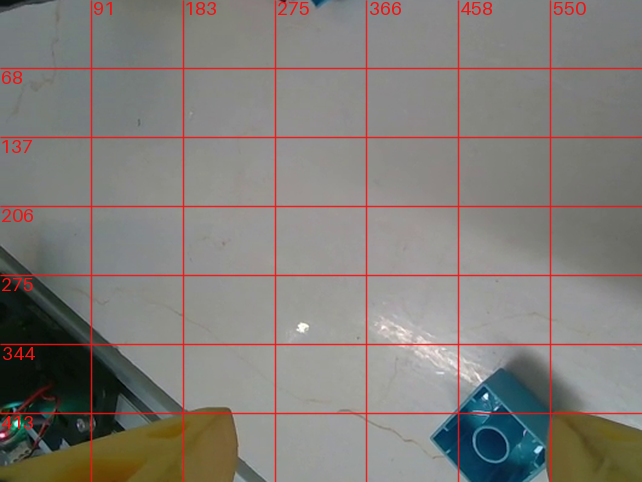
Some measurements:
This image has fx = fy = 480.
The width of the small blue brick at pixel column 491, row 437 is 3.7 cm.
